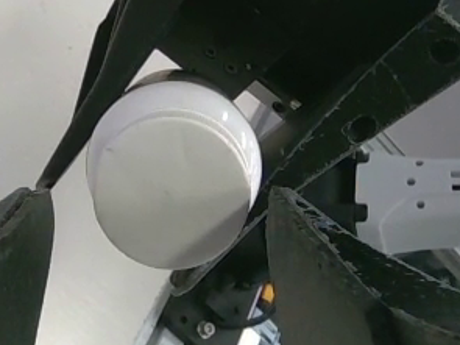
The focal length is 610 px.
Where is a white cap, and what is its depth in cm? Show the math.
Location: (175, 169)
Edge pixels: (174, 80), (174, 267)
Apparent size = 267 - 80 = 187 px
Real size ~ 4.9 cm
Distance = focal length * real size / apparent size = 610 * 4.9 / 187 = 16.0 cm
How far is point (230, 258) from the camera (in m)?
0.50
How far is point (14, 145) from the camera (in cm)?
45.7
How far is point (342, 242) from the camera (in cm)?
10.4
